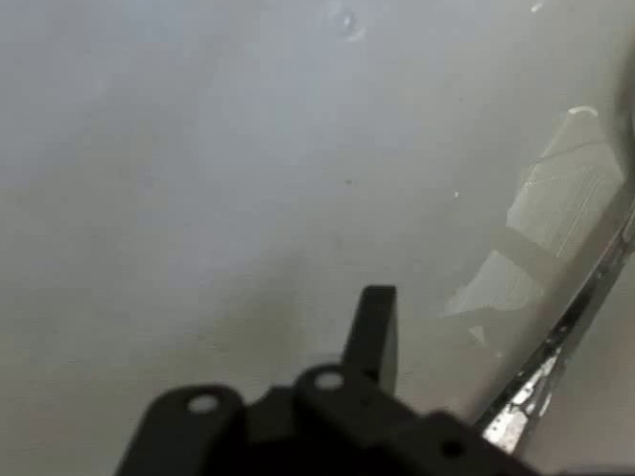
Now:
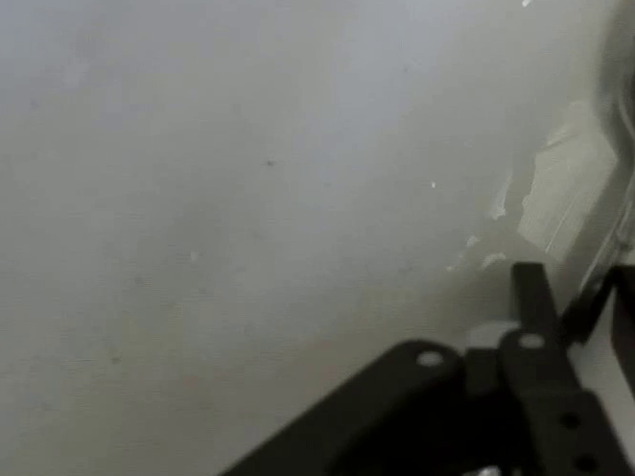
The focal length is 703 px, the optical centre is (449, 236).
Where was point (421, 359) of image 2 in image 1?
on the gripper
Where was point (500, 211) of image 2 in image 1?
[524, 213]
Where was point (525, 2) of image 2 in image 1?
[553, 32]
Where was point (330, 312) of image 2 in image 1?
hidden
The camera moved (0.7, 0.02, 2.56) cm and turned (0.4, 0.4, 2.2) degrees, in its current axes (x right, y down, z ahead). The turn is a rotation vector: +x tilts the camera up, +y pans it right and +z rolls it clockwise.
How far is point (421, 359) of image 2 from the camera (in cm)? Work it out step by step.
Match in image 1: it moves with the camera, so can't triangulate
Depth by eye ~ 11.9 cm
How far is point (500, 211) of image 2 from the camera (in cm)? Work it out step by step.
Match in image 1: (524, 213)
Lens distortion: small
With the camera's turn undone = (524, 213) rotated by (-0.4, -0.4, -2.2) degrees = (518, 215)
Shift in x = 518 - 500 = 18 px
Pixels from centre = 518 - 449 = 69 px
Depth = (focal length * move right - pixels from centre * move ahead) / shift = (703 * 0.7 - 69 * 2.56) / 18 = (492.1 - 176.64) / 18 = 315.46 / 18 = 17.5 cm
